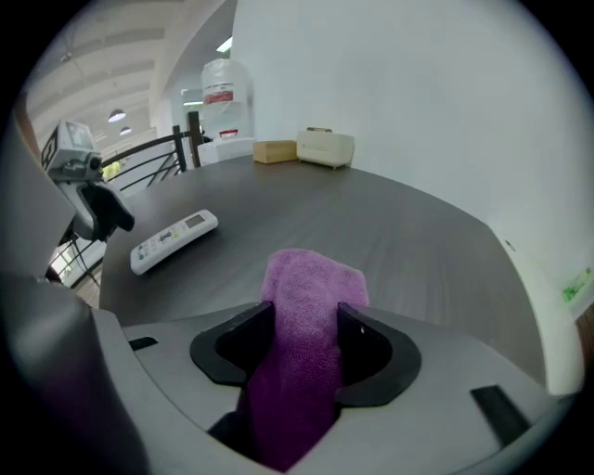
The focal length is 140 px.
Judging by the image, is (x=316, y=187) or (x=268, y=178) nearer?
(x=316, y=187)

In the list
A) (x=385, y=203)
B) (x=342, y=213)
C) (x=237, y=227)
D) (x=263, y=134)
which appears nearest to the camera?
(x=237, y=227)

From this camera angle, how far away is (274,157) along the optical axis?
0.53 metres

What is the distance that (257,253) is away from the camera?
161 millimetres

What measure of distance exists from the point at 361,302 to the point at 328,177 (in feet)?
1.28

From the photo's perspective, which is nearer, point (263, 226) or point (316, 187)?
point (263, 226)

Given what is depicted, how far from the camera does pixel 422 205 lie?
12.77 inches

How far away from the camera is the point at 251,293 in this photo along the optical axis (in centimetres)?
12.2

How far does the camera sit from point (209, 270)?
0.448ft

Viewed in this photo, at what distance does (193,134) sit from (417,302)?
2.52m

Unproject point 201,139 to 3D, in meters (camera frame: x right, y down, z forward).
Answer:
(-1.428, -1.360, 1.494)

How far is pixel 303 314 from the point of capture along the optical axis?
82mm

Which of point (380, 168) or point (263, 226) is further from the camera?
point (380, 168)

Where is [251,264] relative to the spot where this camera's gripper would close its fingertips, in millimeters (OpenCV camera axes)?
(-50, -20, 42)

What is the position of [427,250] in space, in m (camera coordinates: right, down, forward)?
(0.201, 0.023, 0.182)

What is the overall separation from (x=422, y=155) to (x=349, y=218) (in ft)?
1.55

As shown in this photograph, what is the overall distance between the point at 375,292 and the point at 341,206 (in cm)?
18.1

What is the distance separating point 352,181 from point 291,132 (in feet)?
1.60

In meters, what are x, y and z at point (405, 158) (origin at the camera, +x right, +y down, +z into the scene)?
(0.391, -0.297, 0.425)

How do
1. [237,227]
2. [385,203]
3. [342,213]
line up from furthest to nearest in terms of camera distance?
1. [385,203]
2. [342,213]
3. [237,227]

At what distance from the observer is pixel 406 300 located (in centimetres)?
12.0

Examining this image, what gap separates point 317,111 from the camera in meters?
0.51

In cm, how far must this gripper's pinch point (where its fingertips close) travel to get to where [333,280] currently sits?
3.6

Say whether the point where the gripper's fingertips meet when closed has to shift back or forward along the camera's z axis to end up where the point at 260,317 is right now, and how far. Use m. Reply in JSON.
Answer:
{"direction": "back", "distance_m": 0.030}

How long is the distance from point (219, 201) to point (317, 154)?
0.41 metres

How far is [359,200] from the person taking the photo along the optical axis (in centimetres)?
29.5

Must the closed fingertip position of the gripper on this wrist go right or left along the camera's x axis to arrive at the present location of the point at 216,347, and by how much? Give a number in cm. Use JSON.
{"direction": "left", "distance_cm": 3.0}
